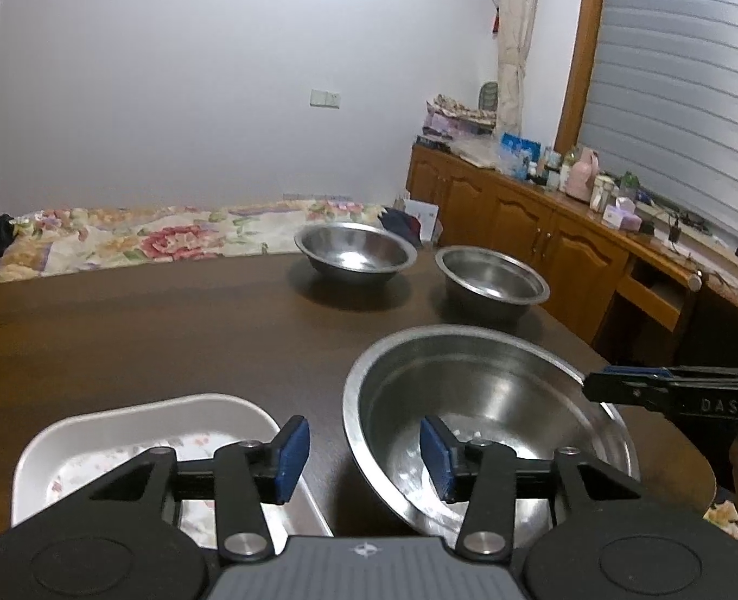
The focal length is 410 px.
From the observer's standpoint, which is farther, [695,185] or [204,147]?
[204,147]

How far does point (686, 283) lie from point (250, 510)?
1.30m

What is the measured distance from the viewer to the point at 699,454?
266 millimetres

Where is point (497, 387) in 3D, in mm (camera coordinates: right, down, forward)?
(84, 56, 252)

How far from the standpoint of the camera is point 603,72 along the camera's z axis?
151.4 centimetres

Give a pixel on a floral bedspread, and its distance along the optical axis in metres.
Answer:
(158,237), 1.107 metres

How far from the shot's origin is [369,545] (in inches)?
2.29

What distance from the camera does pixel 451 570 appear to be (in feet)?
0.17

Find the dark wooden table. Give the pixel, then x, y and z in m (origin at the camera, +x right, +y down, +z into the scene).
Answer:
(147,335), at (-0.182, 0.026, 0.297)

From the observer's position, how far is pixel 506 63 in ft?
6.12

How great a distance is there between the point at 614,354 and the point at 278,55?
6.793ft

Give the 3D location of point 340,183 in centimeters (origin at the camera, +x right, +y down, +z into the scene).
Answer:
(-16.2, -67.0, 226.0)

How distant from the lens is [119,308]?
32.3 cm

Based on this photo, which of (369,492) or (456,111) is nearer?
(369,492)

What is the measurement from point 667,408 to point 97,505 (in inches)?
9.35

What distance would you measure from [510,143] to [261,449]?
2151mm

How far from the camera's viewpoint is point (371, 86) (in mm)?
2033

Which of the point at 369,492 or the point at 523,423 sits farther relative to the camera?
the point at 523,423

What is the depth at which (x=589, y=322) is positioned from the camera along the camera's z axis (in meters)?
1.30
